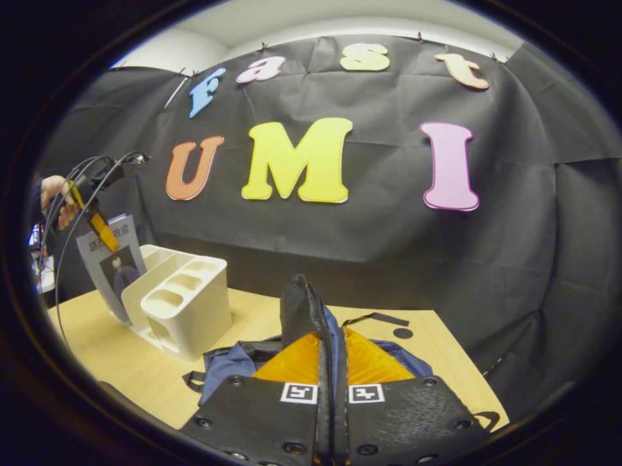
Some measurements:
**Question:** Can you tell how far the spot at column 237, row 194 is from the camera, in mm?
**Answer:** 718 mm

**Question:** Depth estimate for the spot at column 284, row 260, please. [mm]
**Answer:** 662 mm

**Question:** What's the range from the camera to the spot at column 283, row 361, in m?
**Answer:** 0.089 m

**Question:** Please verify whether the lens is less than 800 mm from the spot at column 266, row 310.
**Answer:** yep

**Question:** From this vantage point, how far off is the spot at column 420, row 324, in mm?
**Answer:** 505 mm

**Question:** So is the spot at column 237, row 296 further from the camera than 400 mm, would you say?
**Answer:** yep

